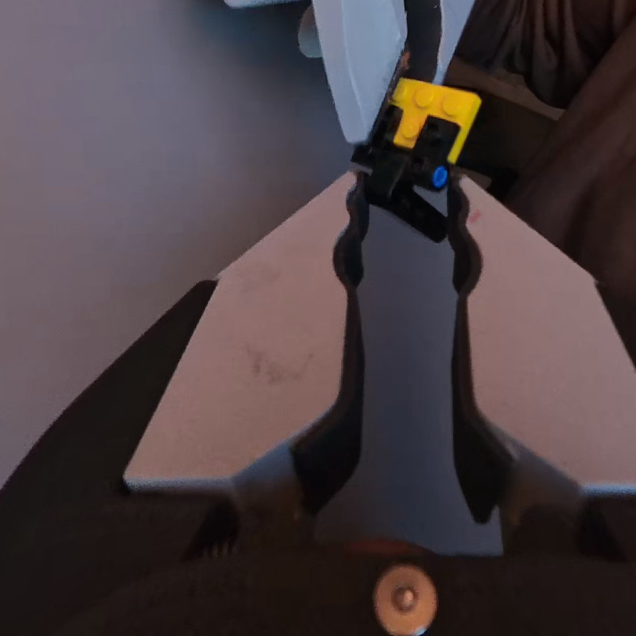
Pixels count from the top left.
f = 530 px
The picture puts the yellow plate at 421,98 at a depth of 114 millimetres.
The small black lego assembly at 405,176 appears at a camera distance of 119 millimetres.
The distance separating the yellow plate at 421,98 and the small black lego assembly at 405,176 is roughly 18 millimetres.
